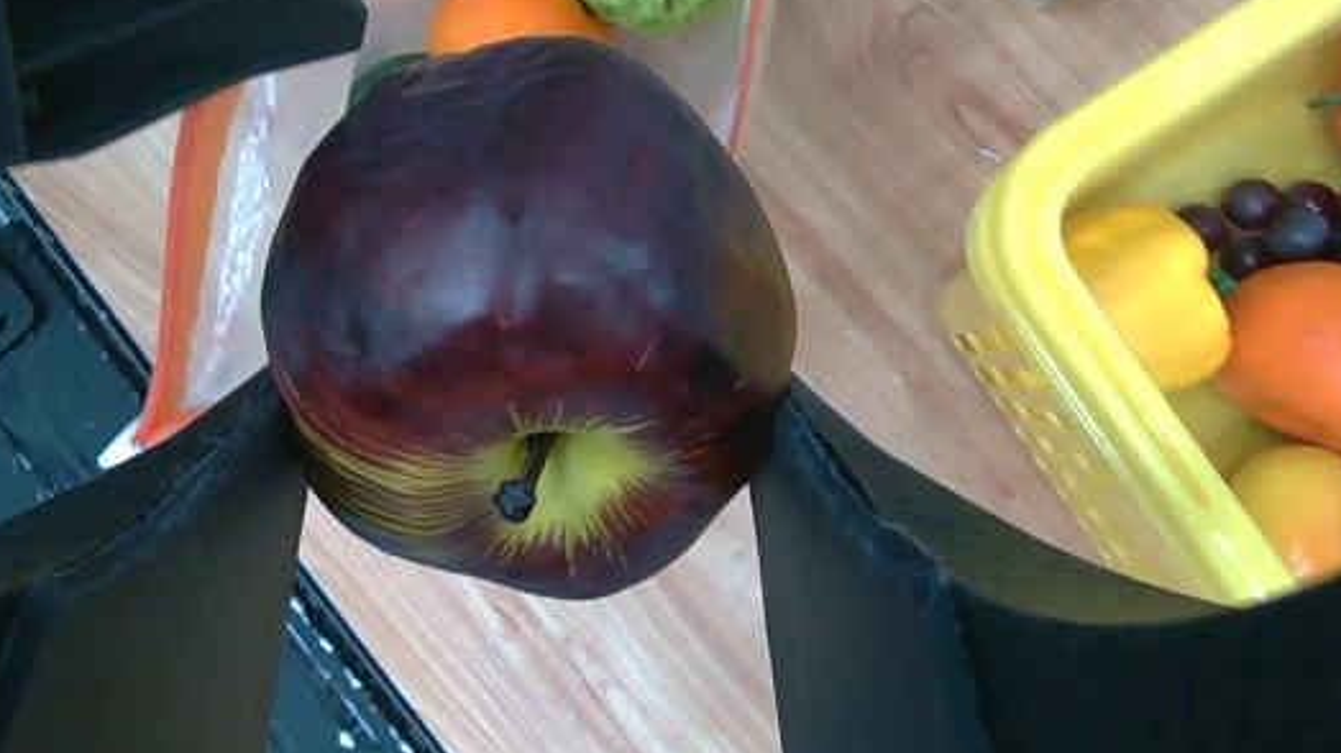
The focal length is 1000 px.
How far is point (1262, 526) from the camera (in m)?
0.363
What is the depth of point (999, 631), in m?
0.060
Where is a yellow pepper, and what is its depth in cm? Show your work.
Pixel: (1150, 290)
Edges: (1111, 210), (1211, 374)
Size in the image = √((1211 - 1111)² + (374 - 210)²) = 192 px
True size ≈ 6.7 cm
Depth = focal length × true size / size in the image = 1000 × 6.7 / 192 = 34.9 cm
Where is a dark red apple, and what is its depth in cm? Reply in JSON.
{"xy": [528, 270], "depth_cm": 10.6}
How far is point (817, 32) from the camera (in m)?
0.445
